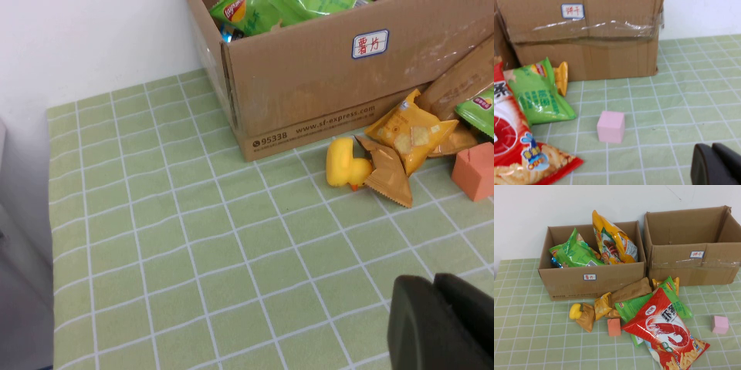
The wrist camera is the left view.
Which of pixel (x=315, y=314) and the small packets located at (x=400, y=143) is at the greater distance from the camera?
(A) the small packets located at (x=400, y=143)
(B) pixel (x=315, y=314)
A
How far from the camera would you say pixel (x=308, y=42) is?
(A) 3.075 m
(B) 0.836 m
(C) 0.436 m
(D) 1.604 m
C
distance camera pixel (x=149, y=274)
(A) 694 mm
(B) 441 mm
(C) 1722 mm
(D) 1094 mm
B
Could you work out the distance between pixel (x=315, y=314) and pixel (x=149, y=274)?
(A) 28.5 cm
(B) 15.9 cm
B
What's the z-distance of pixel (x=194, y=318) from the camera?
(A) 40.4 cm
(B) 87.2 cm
A
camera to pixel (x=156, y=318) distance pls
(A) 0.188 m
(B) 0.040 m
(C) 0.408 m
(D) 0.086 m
C
